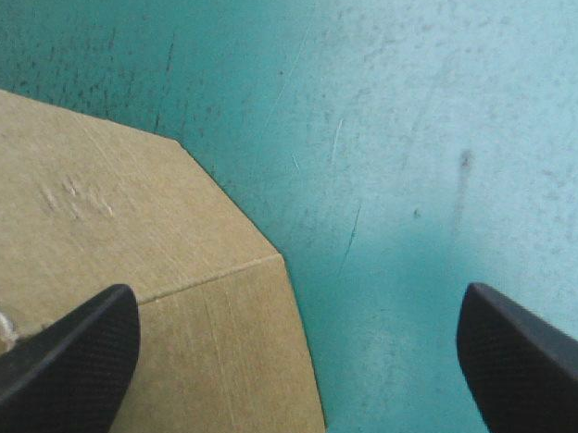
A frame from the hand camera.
(1) Which is farther from the spot the photo was taken from, point (x=146, y=321) or point (x=68, y=372)?
A) point (x=68, y=372)
B) point (x=146, y=321)
Solution: B
(2) Depth reading at point (x=348, y=124)?
A) 17.4 cm
B) 26.3 cm
Solution: B
(3) Which is nearer to us in this shot, point (x=560, y=382) or point (x=94, y=59)?
A) point (x=94, y=59)
B) point (x=560, y=382)
Solution: B
(4) distance camera point (x=478, y=125)
A) 52.7 cm
B) 24.3 cm
Solution: B
(5) Report the depth value at point (x=212, y=58).
A) 44.3 cm
B) 28.9 cm
Solution: B
(6) Distance of point (x=212, y=58) relative to point (x=560, y=382)?
A) 15.1 cm
B) 45.9 cm
C) 26.4 cm
D) 8.7 cm
Solution: C
(7) I want to know how far point (x=348, y=124) is from point (x=478, y=125).
A) 26.3 cm
B) 13.5 cm
C) 6.9 cm
D) 51.2 cm
Solution: C
